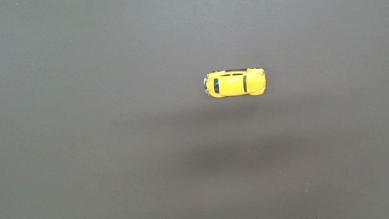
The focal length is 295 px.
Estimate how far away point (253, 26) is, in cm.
51.5
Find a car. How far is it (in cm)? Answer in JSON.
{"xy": [235, 82], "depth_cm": 50.5}
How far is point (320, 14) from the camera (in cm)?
51.2
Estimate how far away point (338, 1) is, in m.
0.51
